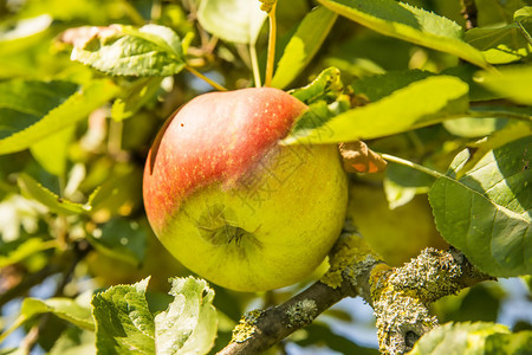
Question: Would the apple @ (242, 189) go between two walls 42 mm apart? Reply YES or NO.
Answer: NO

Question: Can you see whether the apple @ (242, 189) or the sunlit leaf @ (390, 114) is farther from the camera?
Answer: the apple

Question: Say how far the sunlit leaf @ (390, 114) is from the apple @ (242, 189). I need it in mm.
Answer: 80 mm

